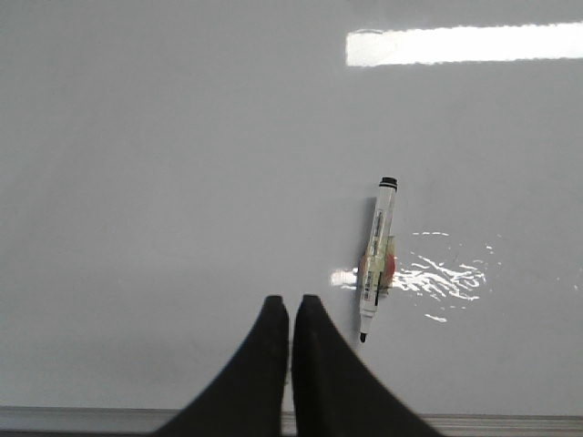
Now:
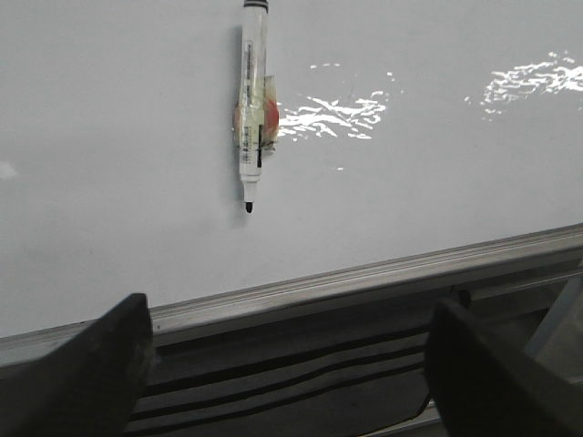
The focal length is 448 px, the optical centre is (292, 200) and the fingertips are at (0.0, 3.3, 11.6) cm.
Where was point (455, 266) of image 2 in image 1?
[542, 433]
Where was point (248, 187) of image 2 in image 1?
[364, 320]
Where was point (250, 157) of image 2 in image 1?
[369, 296]
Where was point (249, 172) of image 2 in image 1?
[367, 308]
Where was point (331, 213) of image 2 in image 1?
[430, 358]
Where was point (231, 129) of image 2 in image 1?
[357, 272]
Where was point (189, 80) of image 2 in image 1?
[332, 231]
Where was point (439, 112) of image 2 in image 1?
[532, 286]
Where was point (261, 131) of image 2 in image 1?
[381, 277]
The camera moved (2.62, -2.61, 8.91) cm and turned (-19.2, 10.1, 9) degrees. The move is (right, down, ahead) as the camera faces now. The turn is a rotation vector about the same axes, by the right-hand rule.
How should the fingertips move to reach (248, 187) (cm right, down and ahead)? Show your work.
Match in image 1: (364, 320)
Lens distortion: small
Corrected for the turn = (364, 320) rotated by (19.2, -10.1, -9) degrees = (289, 161)
Shift in x = 289 - 248 = 41 px
Pixels from centre = 289 - 292 = -3 px
Depth = (focal length × move right - pixels from centre × move ahead) / shift = (448 × 2.62 - (-3) × 8.91) / 41 = (1173.76 - (-26.73)) / 41 = 1200.49 / 41 = 29.3 cm
Right of the camera = (x - centre x) × depth / focal length = (248 - 292) × 29.3 / 448 = -2.9 cm
Down from the camera = (y - centre y) × depth / focal length = (187 - 200) × 29.3 / 448 = -0.9 cm
From the fingertips = (right, down, depth) - fingertips = (-2.9, -0.9, 29.3) - (0.0, 3.3, 11.6) = (-2.9, -4.2, 17.7) cm
Is that point where the fingertips would close? no
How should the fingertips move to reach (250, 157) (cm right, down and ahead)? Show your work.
Match in image 1: (369, 296)
Lens distortion: small
Corrected for the turn = (369, 296) rotated by (19.2, -10.1, -9) degrees = (290, 137)
Shift in x = 290 - 250 = 40 px
Pixels from centre = 290 - 292 = -2 px
Depth = (focal length × move right - pixels from centre × move ahead) / shift = (448 × 2.62 - (-2) × 8.91) / 40 = (1173.76 - (-17.82)) / 40 = 1191.58 / 40 = 29.8 cm
Right of the camera = (x - centre x) × depth / focal length = (250 - 292) × 29.8 / 448 = -2.8 cm
Down from the camera = (y - centre y) × depth / focal length = (157 - 200) × 29.8 / 448 = -2.9 cm
From the fingertips = (right, down, depth) - fingertips = (-2.8, -2.9, 29.8) - (0.0, 3.3, 11.6) = (-2.8, -6.2, 18.2) cm
Is that point where the fingertips would close? no
